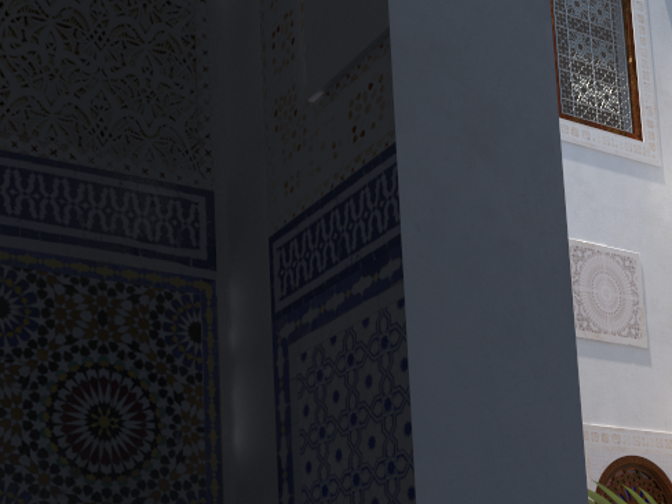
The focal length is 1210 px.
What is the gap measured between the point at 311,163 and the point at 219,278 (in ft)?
0.78

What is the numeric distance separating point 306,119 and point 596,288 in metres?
5.46

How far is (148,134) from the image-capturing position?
1.47 metres

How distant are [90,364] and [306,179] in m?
0.31

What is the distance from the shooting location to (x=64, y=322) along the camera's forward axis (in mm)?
1335

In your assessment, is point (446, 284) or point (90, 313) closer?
point (446, 284)

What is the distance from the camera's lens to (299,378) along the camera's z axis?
1.24 meters

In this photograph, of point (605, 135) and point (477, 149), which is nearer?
point (477, 149)

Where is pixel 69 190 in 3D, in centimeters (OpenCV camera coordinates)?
(-29, -6, 139)

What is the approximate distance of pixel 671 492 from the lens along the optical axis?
20.9 feet

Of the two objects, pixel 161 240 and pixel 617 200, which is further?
pixel 617 200

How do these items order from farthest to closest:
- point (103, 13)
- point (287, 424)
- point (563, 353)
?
point (103, 13) → point (287, 424) → point (563, 353)

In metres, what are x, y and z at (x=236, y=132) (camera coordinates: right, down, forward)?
(-0.12, -0.13, 1.49)

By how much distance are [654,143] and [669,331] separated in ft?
3.67

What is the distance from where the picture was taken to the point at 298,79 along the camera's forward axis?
1.33 meters

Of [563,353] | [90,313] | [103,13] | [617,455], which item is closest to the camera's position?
[563,353]

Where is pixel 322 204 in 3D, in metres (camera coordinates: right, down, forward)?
(-0.01, -0.05, 1.25)

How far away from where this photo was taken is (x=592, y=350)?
6.41 meters

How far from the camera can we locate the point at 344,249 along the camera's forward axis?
47.0 inches

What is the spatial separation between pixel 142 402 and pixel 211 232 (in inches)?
9.1

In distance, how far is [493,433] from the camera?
810mm

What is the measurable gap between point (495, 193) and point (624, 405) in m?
5.77

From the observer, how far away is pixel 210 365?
141 cm
